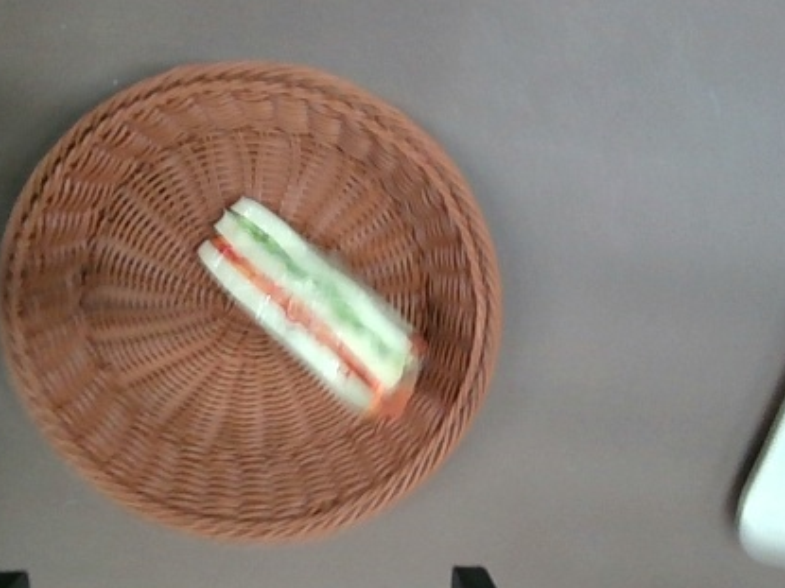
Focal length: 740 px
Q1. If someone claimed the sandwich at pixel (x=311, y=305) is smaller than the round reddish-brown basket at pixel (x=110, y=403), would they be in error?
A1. no

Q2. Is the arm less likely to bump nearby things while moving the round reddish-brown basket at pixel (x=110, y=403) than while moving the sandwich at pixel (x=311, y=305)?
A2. no

